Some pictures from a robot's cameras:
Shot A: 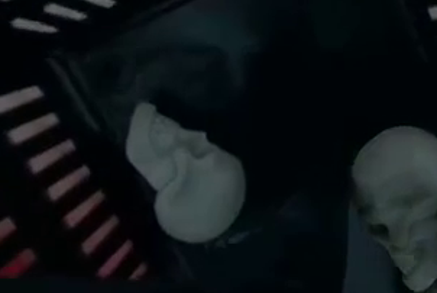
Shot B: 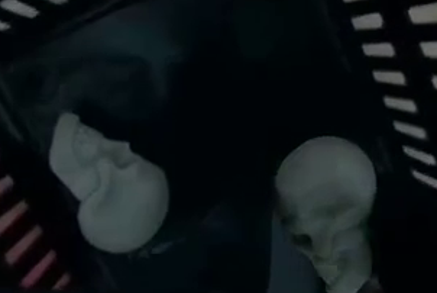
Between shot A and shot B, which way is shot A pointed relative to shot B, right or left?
Left
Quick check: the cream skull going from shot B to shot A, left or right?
Right
